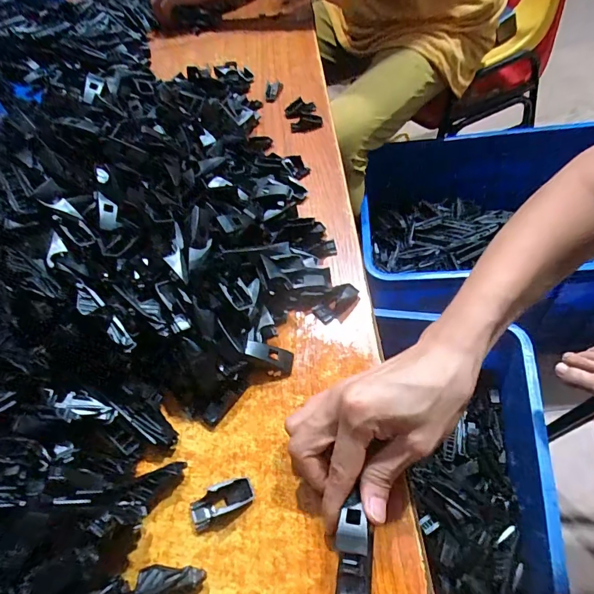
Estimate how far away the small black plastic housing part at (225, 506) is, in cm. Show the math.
Edge pixels: (191, 519), (252, 486)
Real span ≈ 4.5 cm
Span in pixels = √((252 − 191)² + (519 − 486)²) = 69 px
Focal length ≈ 410 px
Depth = focal length × real span / span in pixels = 410 × 4.5 / 69 = 26.7 cm
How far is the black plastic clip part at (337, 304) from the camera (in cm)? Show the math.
Edge pixels: (319, 320), (354, 286)
Real span ≈ 4.2 cm
Span in pixels = √((354 − 319)² + (320 − 286)²) = 49 px
Depth = focal length × real span / span in pixels = 410 × 4.2 / 49 = 35.1 cm
